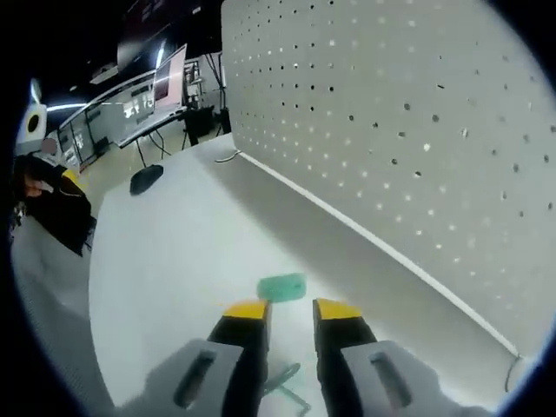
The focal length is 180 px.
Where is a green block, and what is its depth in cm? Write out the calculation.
Pixel: (282, 287)
Opposite edges: (257, 291), (306, 285)
Apparent size = √((306 − 257)² + (291 − 285)²) = 49 px
Real size ≈ 4.7 cm
Distance = focal length × real size / apparent size = 180 × 4.7 / 49 = 17.3 cm
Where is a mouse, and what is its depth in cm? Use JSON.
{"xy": [146, 178], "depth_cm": 31.6}
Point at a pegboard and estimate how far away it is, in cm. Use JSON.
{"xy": [417, 130], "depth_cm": 10.9}
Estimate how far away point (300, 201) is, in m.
0.265
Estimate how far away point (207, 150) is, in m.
0.433
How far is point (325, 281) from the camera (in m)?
0.172
